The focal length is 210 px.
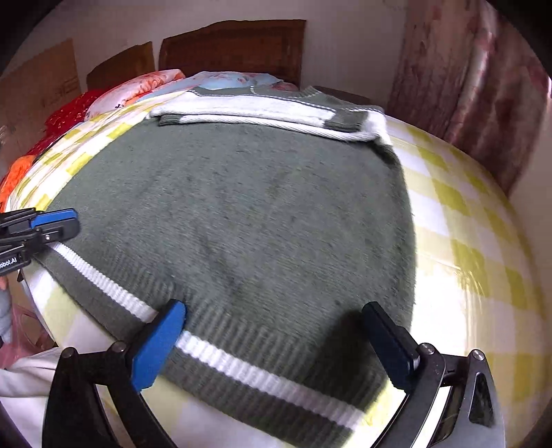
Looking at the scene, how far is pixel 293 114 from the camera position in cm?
24.1

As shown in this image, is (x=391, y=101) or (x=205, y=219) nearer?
(x=205, y=219)

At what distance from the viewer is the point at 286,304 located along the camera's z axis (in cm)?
10.7

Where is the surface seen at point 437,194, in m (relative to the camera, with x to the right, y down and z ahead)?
(0.195, -0.054, 0.193)

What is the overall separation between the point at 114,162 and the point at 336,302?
0.289m

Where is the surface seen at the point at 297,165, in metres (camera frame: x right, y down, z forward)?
(0.021, -0.069, 0.188)

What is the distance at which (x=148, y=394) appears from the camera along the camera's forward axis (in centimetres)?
7.6

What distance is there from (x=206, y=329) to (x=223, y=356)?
0.017m

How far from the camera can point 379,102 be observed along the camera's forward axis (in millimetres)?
1279

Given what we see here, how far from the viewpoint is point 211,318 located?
0.334 ft

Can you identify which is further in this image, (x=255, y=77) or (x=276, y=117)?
(x=255, y=77)

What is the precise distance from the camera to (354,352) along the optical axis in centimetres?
9.4

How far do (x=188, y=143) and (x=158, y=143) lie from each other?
0.049 meters

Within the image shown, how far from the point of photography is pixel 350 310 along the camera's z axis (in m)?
0.106

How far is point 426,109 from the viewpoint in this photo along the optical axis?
1.770 ft

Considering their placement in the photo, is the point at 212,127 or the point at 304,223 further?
the point at 212,127

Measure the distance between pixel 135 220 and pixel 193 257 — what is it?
0.231 feet

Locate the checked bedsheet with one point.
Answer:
(466,224)
